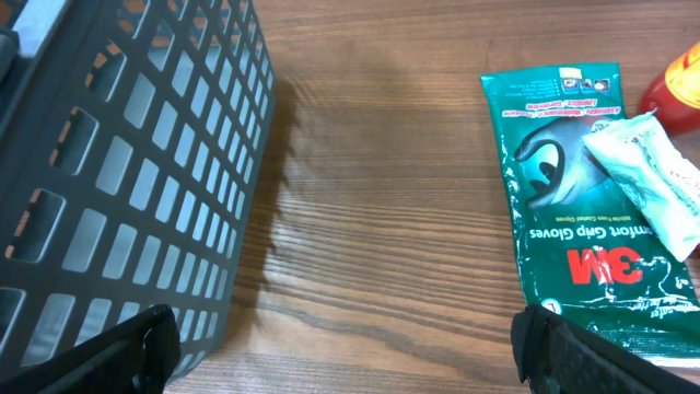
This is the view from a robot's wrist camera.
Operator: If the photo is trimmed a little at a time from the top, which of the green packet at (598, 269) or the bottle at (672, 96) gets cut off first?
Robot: the bottle
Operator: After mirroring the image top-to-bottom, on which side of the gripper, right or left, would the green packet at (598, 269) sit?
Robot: right
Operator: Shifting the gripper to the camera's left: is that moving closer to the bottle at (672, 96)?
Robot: no
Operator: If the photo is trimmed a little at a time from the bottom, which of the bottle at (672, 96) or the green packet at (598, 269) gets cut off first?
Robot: the green packet
